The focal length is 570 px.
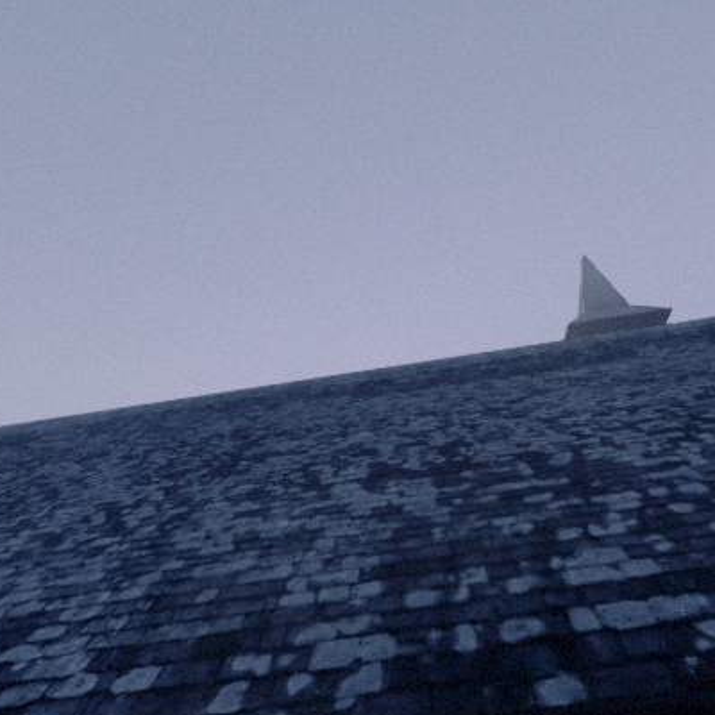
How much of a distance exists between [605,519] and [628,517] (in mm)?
226

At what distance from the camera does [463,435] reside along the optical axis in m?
8.31

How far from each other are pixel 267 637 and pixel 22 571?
12.2ft

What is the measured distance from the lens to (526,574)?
4.77m

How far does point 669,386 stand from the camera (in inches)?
342

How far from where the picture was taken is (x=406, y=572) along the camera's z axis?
5205 mm

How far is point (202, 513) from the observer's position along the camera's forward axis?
24.1ft

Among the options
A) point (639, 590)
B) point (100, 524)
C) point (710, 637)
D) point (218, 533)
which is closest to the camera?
point (710, 637)

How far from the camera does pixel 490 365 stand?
1160 cm

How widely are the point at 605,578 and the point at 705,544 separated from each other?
3.31ft

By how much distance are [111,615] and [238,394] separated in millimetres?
7331

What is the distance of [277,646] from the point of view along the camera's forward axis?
4.67m

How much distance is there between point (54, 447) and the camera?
38.5 ft

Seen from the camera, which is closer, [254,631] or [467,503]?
[254,631]

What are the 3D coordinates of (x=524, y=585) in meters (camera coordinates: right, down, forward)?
(1.46, 2.00, 4.64)

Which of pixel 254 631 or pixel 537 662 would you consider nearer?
pixel 537 662

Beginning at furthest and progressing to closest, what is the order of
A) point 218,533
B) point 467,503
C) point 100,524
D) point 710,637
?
1. point 100,524
2. point 218,533
3. point 467,503
4. point 710,637

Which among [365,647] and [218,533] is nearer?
[365,647]

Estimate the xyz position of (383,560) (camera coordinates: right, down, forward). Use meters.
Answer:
(0.28, 2.03, 5.49)

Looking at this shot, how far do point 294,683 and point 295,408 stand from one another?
7.37 m

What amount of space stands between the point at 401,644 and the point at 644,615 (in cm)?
191

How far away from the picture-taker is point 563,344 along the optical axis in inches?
459

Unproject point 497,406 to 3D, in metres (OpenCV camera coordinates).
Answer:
(2.38, 0.87, 9.30)
